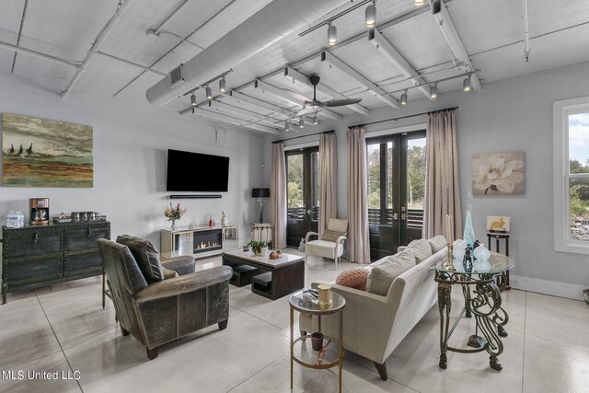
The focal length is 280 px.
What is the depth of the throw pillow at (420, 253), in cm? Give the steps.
Opposite edges: (413, 240), (426, 259)
Physical size ≈ 24.5 cm
Size in the image = sqrt((426 - 413)^2 + (259 - 240)^2) = 23 px
Distance from the camera = focal length * physical size / size in the image = 280 * 24.5 / 23 = 298.3 cm
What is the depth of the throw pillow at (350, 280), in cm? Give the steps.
Opposite edges: (335, 279), (368, 279)
Physical size ≈ 29.0 cm
Size in the image = 368 - 335 = 33 px
Distance from the camera = focal length * physical size / size in the image = 280 * 29.0 / 33 = 246.1 cm
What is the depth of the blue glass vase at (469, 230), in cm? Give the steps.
Opposite edges: (467, 210), (472, 246)
Physical size ≈ 36.4 cm
Size in the image = sqrt((472 - 467)^2 + (246 - 210)^2) = 36 px
Distance from the camera = focal length * physical size / size in the image = 280 * 36.4 / 36 = 283.1 cm
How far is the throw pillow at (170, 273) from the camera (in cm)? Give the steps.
Opposite edges: (162, 275), (179, 275)
Physical size ≈ 17.1 cm
Size in the image = 179 - 162 = 17 px
Distance from the camera = focal length * physical size / size in the image = 280 * 17.1 / 17 = 281.6 cm
